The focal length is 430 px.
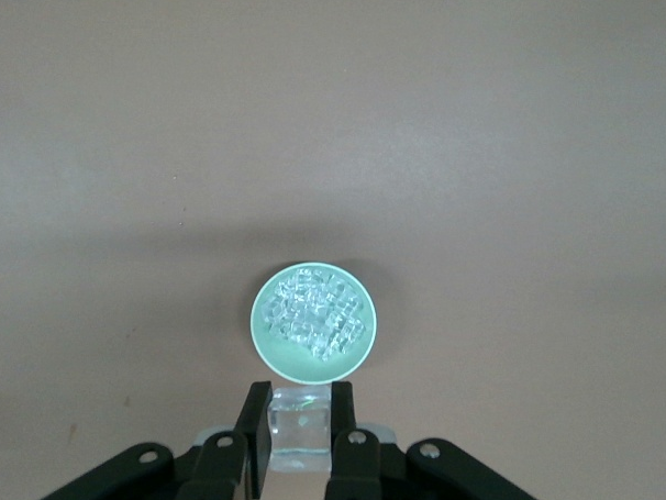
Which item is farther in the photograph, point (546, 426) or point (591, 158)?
point (546, 426)

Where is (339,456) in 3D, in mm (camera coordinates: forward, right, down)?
(109, 2, 53)

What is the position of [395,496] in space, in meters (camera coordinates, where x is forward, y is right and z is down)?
(0.106, 0.016, 0.062)

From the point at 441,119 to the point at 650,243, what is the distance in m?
0.287

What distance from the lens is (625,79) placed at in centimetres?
47.3

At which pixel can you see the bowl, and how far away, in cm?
(263, 339), 47.0 cm

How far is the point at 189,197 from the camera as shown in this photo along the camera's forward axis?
48.7cm

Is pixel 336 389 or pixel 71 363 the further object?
pixel 71 363

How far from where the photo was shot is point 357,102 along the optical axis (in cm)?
47.4

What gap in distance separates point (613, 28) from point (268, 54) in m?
0.380

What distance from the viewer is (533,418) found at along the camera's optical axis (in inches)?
20.67

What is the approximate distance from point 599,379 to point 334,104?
0.458 meters

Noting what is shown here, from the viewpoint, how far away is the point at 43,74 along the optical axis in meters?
0.468

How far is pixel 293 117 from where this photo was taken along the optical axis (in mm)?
476

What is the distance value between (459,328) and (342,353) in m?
0.146

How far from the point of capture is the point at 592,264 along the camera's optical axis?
500mm

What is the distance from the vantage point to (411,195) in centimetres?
48.8

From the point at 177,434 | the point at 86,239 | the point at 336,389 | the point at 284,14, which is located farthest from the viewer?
the point at 177,434
